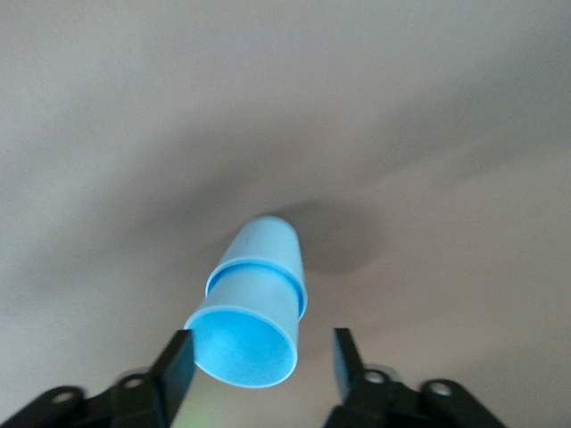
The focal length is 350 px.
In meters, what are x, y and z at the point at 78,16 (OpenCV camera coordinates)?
(-0.150, -0.142, 0.244)

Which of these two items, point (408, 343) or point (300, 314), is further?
point (408, 343)

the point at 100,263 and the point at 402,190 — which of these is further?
the point at 100,263

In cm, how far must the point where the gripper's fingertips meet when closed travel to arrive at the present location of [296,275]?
7.8

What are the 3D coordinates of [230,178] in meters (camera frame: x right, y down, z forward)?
(-0.049, -0.032, 0.297)

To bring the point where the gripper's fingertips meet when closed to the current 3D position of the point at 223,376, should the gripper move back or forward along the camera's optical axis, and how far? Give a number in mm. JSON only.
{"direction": "forward", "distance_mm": 35}

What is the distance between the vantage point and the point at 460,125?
0.866 feet

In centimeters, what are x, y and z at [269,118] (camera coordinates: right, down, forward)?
(-1.4, -7.7, 27.3)

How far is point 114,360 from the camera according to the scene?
0.41 meters

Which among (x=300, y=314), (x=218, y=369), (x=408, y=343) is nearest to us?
(x=218, y=369)

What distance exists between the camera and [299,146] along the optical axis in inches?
11.08

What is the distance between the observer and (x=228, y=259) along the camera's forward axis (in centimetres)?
23.4

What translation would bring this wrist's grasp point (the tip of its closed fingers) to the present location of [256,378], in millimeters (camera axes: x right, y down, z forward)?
(-7, 34, 34)

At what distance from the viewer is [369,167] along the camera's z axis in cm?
28.5

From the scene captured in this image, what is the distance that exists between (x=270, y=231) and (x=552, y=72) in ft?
0.77

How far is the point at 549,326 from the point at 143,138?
0.43 meters

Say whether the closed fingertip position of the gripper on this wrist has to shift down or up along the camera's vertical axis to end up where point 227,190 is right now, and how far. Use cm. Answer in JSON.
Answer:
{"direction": "up", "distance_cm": 8.2}

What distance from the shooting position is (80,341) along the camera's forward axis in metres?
0.40

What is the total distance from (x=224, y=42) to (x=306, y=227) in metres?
0.17

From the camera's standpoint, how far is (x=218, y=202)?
30.8cm

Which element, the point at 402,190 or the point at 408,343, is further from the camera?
the point at 408,343

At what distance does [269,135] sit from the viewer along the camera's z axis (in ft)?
0.92

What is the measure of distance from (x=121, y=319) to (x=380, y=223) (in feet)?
0.97

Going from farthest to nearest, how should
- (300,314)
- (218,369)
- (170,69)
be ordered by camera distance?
(170,69) > (300,314) > (218,369)

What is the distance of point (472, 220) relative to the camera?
301mm

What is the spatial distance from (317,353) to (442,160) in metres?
0.25

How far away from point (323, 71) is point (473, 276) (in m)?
0.23
